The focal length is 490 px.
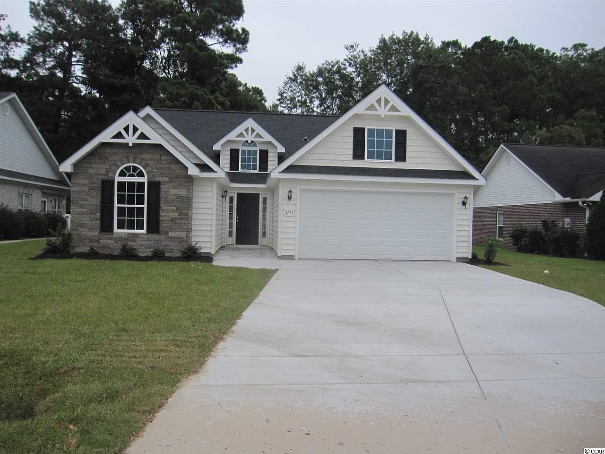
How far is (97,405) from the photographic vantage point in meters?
4.13

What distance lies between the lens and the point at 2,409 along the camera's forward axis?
13.4 ft

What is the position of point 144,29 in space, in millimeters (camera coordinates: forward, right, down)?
(41312, -13352, -16716)

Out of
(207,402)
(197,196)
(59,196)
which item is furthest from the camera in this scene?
(59,196)

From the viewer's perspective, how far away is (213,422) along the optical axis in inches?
157

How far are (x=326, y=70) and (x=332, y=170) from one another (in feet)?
93.9

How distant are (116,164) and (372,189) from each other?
800 cm

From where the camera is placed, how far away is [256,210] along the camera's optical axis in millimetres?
19625

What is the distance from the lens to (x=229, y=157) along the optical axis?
1919 centimetres

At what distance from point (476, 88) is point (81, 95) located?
32057mm

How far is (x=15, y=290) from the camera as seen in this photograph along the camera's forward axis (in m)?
9.02

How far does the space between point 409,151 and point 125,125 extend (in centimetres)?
912

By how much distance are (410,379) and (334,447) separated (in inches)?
70.7

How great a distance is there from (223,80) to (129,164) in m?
26.2

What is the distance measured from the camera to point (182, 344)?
19.6 feet

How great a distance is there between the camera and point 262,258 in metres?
15.6

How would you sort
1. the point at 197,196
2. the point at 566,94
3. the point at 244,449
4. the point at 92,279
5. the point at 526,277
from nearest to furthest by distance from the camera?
1. the point at 244,449
2. the point at 92,279
3. the point at 526,277
4. the point at 197,196
5. the point at 566,94

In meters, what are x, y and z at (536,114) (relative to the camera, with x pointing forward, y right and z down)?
(42.66, 20.48, -9.86)

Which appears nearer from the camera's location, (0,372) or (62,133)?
(0,372)

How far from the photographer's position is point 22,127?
25109 mm

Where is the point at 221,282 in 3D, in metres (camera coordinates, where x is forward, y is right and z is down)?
(10.59, -1.75, 1.20)

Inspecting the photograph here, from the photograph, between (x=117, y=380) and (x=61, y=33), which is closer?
(x=117, y=380)

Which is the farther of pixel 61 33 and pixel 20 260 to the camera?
pixel 61 33
